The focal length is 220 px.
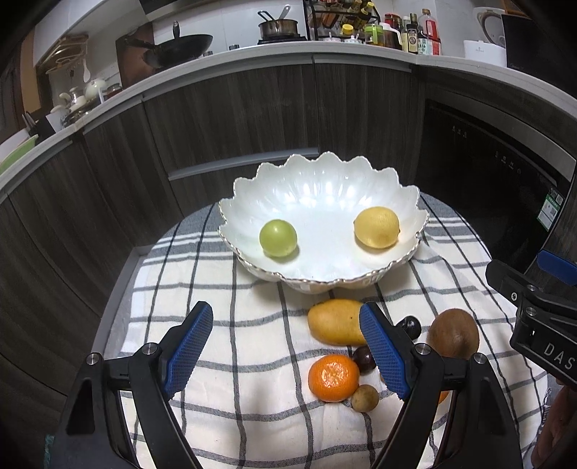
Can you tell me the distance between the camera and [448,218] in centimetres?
32.7

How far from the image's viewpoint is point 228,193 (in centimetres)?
82.9

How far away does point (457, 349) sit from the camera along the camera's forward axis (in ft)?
0.466

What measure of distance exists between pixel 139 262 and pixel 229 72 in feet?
3.336

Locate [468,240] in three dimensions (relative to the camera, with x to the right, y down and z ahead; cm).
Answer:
(31.0, -0.9, 28.5)

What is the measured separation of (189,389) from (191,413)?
27 mm

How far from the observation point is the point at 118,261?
0.857m

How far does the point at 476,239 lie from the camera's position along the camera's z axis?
0.282 m

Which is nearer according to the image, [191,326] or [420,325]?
[191,326]

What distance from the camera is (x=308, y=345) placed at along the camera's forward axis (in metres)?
0.212

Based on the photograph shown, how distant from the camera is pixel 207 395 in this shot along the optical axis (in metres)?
0.175

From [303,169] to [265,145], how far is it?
0.402 metres

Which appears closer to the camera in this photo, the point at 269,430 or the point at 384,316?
the point at 384,316

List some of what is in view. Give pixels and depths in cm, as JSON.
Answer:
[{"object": "kiwi", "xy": [453, 334], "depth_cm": 15.1}, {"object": "lemon", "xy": [376, 226], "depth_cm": 25.7}, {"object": "white scalloped bowl", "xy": [325, 180], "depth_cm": 38.4}, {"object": "checked cloth", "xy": [224, 289], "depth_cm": 27.6}, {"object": "mango", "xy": [334, 322], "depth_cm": 19.5}, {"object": "tangerine", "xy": [334, 377], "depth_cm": 15.7}]

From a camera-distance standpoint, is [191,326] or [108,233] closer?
[191,326]

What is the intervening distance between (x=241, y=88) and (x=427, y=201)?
615 mm

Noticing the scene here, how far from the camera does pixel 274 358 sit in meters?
0.206

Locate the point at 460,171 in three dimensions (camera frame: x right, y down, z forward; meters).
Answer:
(0.527, -0.222, 0.492)
